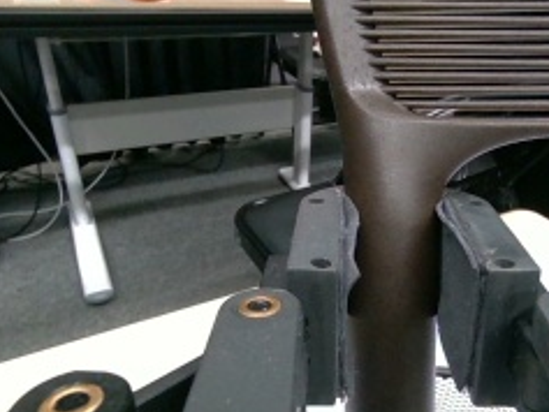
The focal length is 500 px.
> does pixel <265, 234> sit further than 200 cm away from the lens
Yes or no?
no
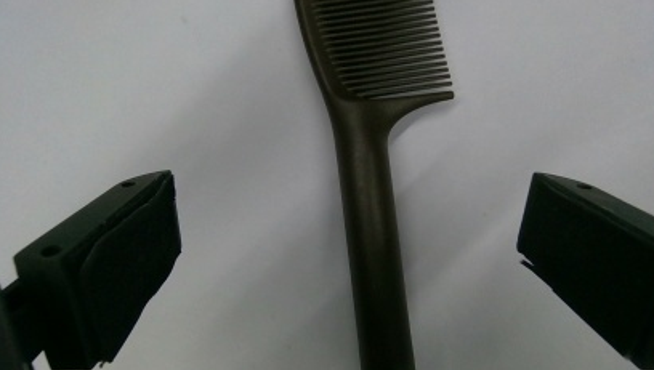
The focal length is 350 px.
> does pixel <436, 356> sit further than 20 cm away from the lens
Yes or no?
no
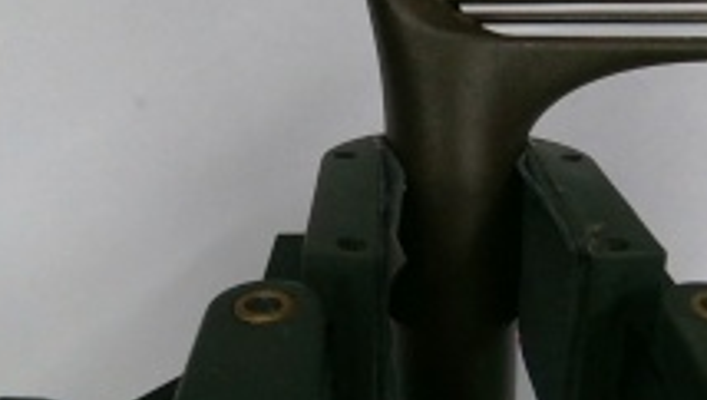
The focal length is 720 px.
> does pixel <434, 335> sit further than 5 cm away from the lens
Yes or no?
yes
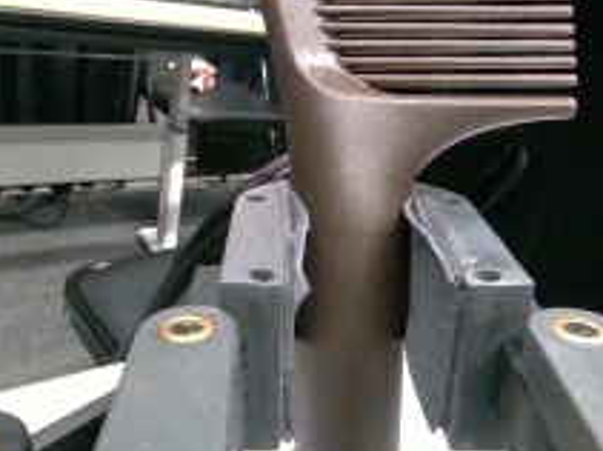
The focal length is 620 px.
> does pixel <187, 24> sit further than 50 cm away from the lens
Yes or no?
yes
